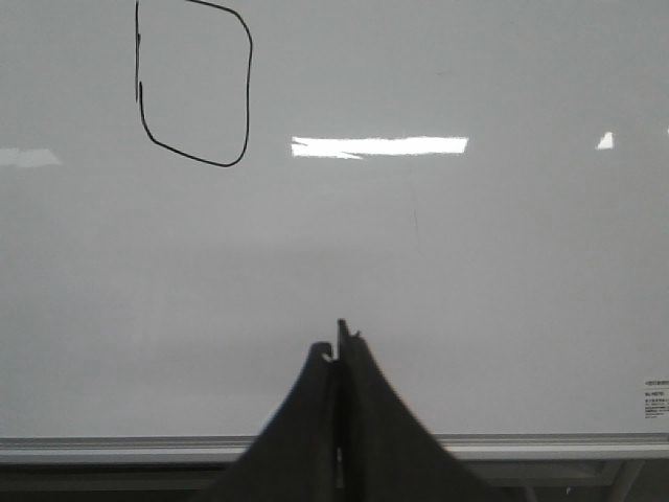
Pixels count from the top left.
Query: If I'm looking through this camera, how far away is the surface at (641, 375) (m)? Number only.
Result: 0.373
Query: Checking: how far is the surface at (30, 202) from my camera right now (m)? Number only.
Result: 0.353
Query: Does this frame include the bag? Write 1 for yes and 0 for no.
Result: 0
